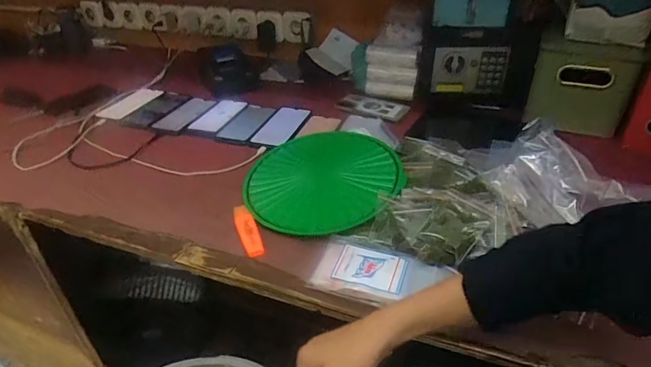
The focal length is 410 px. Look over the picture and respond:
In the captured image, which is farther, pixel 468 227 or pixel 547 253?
pixel 468 227

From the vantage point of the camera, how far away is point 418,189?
60.7cm

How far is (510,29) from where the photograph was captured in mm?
860

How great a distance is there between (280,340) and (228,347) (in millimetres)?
159

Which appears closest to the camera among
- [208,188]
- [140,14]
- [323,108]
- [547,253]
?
[547,253]

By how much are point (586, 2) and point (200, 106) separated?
2.596ft

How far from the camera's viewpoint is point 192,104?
3.174 feet

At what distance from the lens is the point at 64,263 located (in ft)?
3.54

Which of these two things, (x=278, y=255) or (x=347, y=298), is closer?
(x=347, y=298)

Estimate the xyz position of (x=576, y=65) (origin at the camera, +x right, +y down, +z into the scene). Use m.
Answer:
(0.461, -0.217, 0.749)

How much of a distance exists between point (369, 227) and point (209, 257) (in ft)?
0.72

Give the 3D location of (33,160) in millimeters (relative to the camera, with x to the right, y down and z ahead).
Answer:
(-575, -46, 804)

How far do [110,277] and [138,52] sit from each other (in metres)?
0.77

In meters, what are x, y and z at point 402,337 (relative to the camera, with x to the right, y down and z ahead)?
(0.072, 0.144, 0.380)

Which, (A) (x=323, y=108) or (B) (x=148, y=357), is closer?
(A) (x=323, y=108)

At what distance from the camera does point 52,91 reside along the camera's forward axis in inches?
56.99

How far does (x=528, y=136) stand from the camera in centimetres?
65.5

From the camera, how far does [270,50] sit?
121.6cm

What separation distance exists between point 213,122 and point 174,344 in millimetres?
695

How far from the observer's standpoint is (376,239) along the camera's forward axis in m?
0.54

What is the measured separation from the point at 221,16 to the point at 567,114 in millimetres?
930

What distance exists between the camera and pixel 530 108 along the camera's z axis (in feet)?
2.99

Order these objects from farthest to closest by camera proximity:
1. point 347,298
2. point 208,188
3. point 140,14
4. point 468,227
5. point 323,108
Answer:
point 140,14 > point 323,108 > point 208,188 > point 468,227 > point 347,298
